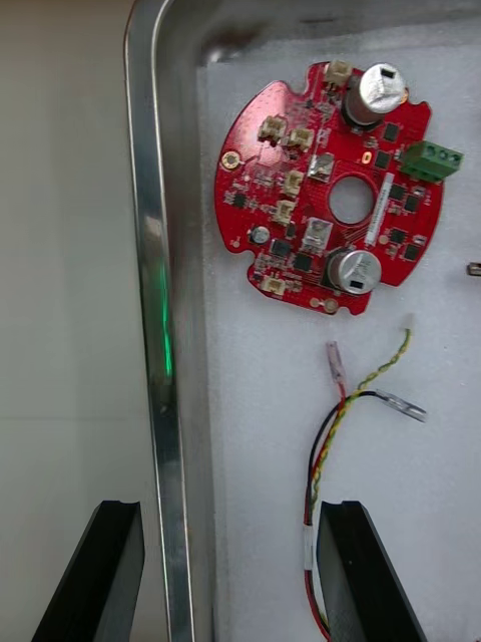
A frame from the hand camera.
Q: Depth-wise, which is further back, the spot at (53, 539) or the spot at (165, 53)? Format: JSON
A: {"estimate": "spot at (53, 539)"}
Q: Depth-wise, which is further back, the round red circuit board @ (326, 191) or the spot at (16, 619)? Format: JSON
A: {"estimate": "spot at (16, 619)"}
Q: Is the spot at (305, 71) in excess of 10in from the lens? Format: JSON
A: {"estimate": false}
